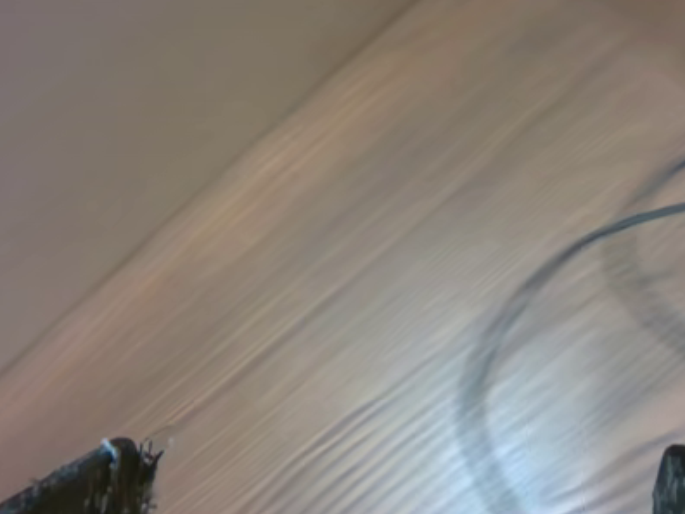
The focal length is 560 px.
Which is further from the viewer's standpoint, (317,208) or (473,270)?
(317,208)

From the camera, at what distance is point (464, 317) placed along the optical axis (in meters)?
0.393

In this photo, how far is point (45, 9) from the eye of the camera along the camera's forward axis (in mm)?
352

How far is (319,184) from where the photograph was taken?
0.486 m

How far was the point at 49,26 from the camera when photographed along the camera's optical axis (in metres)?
0.360

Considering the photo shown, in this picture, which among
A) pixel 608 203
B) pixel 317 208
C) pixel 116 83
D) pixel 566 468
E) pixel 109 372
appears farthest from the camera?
pixel 109 372

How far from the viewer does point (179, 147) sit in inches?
18.73

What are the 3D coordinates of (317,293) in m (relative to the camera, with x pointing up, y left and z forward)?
(-0.029, 0.019, 0.455)

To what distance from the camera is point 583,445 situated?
1.092ft

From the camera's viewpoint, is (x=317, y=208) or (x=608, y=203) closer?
(x=608, y=203)

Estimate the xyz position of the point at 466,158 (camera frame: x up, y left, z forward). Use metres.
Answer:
(0.077, -0.097, 0.430)

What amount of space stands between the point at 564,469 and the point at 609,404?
50 millimetres

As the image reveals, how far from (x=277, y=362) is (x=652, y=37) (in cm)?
37.6

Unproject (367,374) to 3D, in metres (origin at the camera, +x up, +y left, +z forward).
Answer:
(-0.087, -0.019, 0.414)

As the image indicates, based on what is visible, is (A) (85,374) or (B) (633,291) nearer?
(B) (633,291)

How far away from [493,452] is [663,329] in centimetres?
13.4

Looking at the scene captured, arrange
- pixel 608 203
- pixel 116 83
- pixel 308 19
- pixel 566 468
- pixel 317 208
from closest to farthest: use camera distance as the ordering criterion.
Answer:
1. pixel 566 468
2. pixel 608 203
3. pixel 116 83
4. pixel 308 19
5. pixel 317 208

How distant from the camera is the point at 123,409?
510 millimetres

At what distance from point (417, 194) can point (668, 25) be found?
0.217m

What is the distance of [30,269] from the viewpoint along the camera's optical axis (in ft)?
1.626

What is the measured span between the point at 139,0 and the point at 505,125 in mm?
265

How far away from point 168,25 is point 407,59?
0.638 ft

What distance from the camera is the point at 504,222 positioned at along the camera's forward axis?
0.400m
